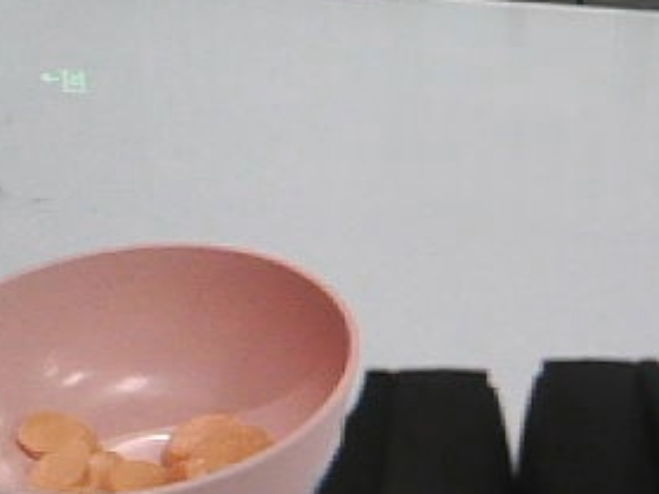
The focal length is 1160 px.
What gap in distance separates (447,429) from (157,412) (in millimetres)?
326

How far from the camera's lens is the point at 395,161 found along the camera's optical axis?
630 mm

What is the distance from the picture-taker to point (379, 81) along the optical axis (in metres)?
0.74

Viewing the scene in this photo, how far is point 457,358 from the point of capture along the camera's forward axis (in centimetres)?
46.4

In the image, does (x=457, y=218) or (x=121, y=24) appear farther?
(x=121, y=24)

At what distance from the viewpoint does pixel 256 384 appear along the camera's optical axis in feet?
1.37

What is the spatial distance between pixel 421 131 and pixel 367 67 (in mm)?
111

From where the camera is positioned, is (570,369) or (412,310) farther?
(412,310)

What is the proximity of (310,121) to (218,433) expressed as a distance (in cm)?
30.9

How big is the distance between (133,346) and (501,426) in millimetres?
328

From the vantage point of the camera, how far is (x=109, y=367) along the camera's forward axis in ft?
1.38

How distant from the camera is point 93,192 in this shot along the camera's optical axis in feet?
1.97

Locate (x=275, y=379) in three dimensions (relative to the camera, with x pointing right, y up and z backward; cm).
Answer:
(-1.8, -4.5, -41.4)

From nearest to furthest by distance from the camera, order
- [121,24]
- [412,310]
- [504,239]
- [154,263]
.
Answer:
[154,263] → [412,310] → [504,239] → [121,24]

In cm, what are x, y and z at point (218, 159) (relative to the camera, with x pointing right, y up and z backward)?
(-5.9, 4.7, -63.3)

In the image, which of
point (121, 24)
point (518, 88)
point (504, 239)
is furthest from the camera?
point (121, 24)

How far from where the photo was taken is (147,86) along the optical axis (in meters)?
0.73

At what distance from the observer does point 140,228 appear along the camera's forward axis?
0.57m

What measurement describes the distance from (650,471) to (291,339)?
1.038 ft

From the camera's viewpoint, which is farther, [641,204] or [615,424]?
[641,204]

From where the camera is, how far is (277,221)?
57.0 cm

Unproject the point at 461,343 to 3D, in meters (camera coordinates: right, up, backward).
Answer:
(0.053, -0.039, -0.473)

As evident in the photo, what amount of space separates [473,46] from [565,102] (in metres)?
0.12
